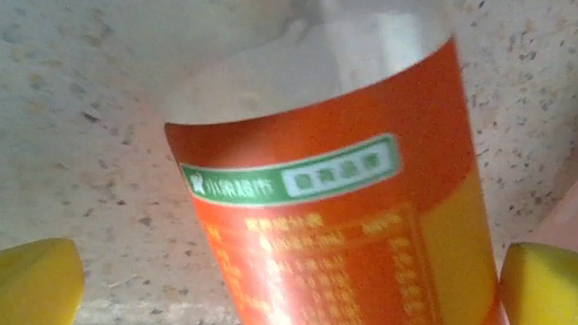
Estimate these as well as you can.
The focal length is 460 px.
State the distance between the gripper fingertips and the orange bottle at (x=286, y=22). 5.9 cm
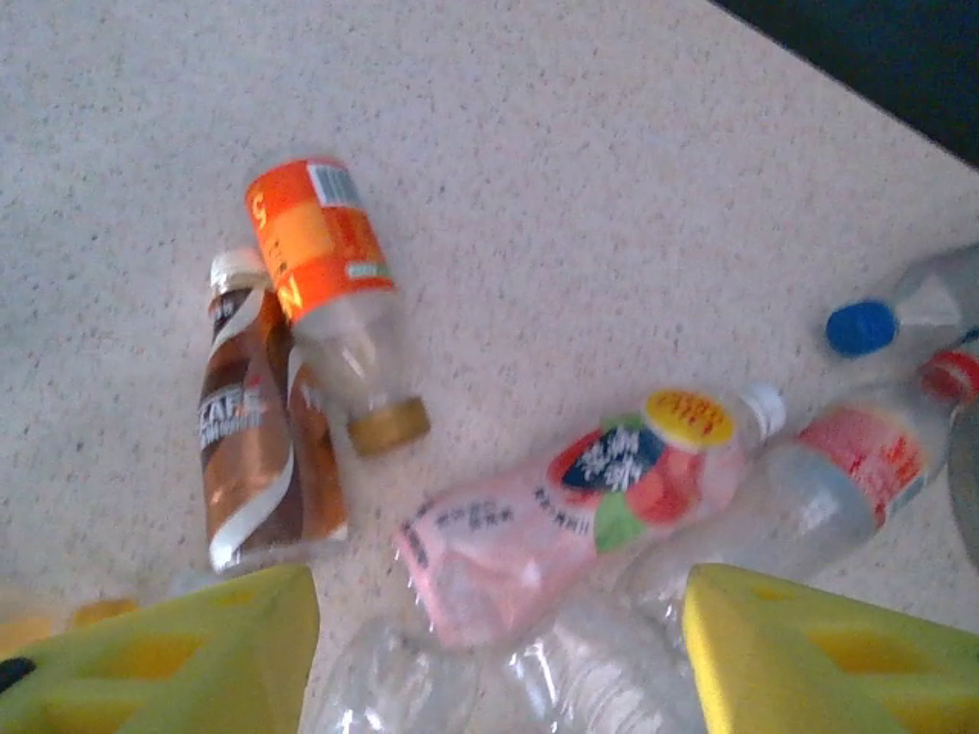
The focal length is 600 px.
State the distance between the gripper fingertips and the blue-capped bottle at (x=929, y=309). 35.8 cm
